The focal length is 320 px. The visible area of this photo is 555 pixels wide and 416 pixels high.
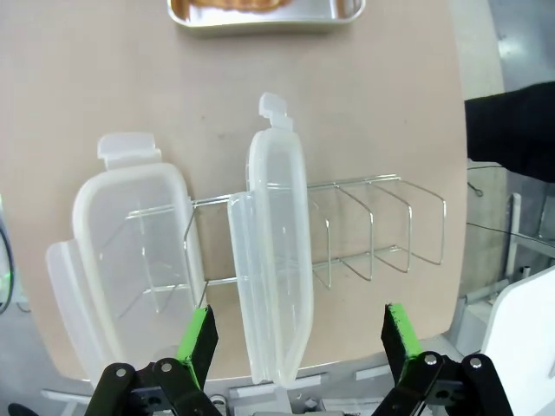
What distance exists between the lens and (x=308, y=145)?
298 millimetres

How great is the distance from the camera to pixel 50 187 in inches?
11.74

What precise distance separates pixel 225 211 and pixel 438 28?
312 mm

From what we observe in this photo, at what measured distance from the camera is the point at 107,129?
0.289 metres

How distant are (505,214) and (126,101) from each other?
1534mm

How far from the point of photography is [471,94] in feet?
3.443

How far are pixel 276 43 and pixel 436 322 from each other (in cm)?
37.1

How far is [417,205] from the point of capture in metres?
0.314

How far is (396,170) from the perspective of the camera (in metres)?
0.306

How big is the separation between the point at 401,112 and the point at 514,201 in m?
1.326

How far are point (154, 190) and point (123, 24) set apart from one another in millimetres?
186

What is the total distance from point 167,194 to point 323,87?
18.5 cm

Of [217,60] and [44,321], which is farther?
[44,321]

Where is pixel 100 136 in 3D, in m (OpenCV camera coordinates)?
(-0.179, -0.085, 0.290)

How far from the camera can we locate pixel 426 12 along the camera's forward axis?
0.269 meters

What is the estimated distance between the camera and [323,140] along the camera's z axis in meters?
0.298

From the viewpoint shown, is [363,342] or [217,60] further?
[363,342]

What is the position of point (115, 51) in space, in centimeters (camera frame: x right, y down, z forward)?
(-16.3, -17.5, 27.2)

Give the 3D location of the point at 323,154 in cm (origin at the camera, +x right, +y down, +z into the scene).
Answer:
(5.0, -6.2, 30.1)

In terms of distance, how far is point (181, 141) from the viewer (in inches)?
11.59

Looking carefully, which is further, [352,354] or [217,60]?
[352,354]
